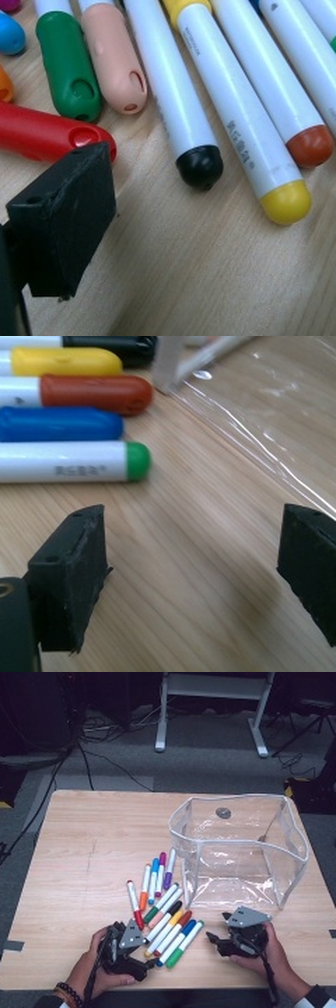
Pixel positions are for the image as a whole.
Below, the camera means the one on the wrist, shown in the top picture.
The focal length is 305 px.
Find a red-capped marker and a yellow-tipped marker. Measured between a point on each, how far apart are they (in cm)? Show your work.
Red-capped marker: pixel (38, 131), depth ~ 9.6 cm
Yellow-tipped marker: pixel (286, 202), depth ~ 9.0 cm
Difference in the image plane ~ 8.0 cm
Depth difference = 9.6 - 9.0 = 0.6 cm
Straight-line distance = sqrt(difference in the image plane**2 + depth difference**2) = sqrt(8.0**2 + 0.6**2) = 8.0 cm
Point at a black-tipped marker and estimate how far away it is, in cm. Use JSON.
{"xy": [199, 167], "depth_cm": 9.3}
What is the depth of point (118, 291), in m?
0.089
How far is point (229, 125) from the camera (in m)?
0.100
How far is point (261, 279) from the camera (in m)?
0.091
